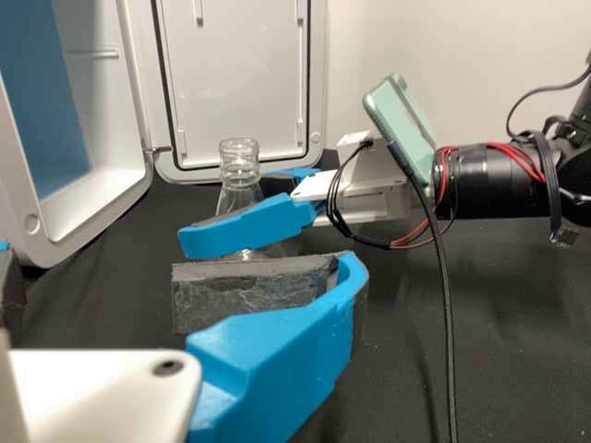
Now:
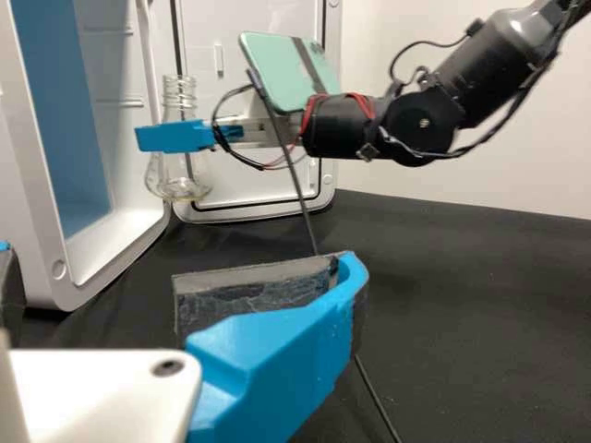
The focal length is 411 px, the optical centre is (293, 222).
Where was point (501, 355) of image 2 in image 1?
[487, 304]
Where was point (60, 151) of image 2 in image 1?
[31, 105]
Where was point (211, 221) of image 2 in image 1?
[196, 182]
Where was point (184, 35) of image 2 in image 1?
out of view
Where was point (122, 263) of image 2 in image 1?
[102, 221]
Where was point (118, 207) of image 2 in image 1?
[98, 166]
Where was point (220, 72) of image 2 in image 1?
[199, 20]
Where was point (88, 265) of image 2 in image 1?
[65, 222]
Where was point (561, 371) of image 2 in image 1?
[547, 317]
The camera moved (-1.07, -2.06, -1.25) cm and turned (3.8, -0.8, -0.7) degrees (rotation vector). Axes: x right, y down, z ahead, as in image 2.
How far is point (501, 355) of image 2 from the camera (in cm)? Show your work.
In image 1: (487, 304)
Lens distortion: small
With the camera's turn undone = (487, 304) rotated by (-3.8, 0.8, 0.7) degrees = (496, 336)
Shift in y = 336 - 355 = -19 px
Pixels from centre = 336 - 222 = 114 px
Depth = (focal length × move down - pixels from centre × move ahead) / shift = (411 × (-2.06) - 114 × (-1.25)) / (-19) = (-846.66 - (-142.5)) / (-19) = -704.16 / (-19) = 37.1 cm
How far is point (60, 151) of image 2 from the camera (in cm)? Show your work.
In image 1: (31, 105)
Lens distortion: too large to triangulate
Depth ≈ 51.3 cm
